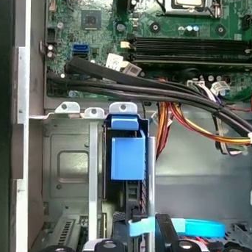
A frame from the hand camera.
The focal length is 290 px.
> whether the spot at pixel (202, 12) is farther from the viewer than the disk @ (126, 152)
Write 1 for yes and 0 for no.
1
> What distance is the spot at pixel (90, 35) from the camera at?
About 314 millimetres
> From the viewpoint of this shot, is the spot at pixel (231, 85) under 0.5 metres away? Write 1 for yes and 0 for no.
1
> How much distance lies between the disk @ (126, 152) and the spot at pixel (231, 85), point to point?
About 200 millimetres
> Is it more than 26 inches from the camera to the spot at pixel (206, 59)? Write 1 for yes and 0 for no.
0
